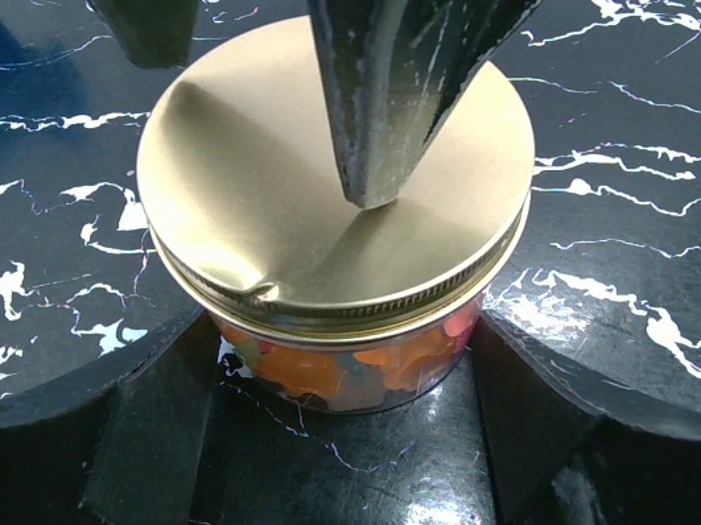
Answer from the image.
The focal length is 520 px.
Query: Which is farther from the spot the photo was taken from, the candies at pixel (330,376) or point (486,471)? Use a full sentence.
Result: Of the candies at pixel (330,376) and point (486,471), the one sitting further away is point (486,471).
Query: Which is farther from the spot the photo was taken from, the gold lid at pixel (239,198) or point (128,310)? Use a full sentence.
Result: Of the gold lid at pixel (239,198) and point (128,310), the one sitting further away is point (128,310).
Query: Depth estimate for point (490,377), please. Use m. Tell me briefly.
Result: In camera coordinates, point (490,377) has a depth of 0.129 metres.
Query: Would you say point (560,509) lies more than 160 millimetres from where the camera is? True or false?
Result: false
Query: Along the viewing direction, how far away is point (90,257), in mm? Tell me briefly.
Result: Point (90,257) sits 178 millimetres from the camera.
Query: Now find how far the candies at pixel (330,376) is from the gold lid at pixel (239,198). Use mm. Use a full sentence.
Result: A string stretched from the gold lid at pixel (239,198) to the candies at pixel (330,376) would measure 44 millimetres.
